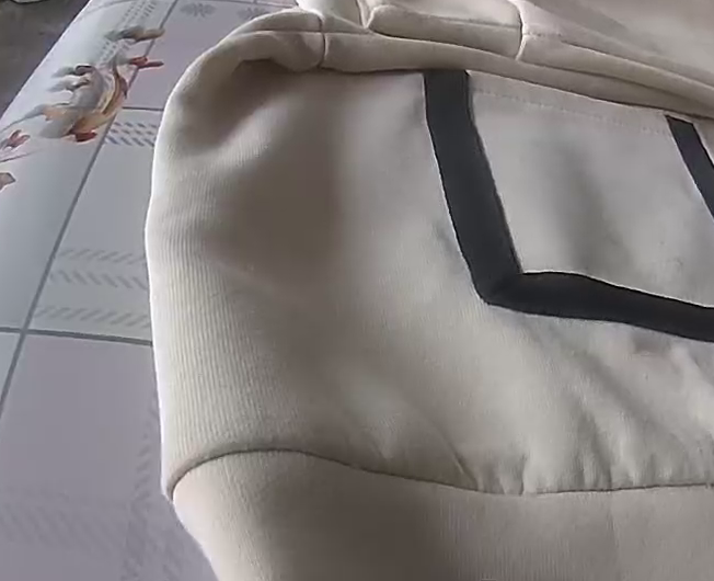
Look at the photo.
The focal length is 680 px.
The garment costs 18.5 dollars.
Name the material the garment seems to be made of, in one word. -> Fabric
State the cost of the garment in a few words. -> 18.5 dollars
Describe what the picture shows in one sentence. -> A cream-coloured garment with dark trim and a ribbed edge lies on a pale surface with a plaid pattern.
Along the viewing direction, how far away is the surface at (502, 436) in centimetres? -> 14.2 cm
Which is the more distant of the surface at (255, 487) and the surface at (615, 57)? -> The surface at (615, 57)
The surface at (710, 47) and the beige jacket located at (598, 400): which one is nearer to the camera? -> The beige jacket located at (598, 400)
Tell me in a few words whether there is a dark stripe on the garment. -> Yes, there is a dark stripe.
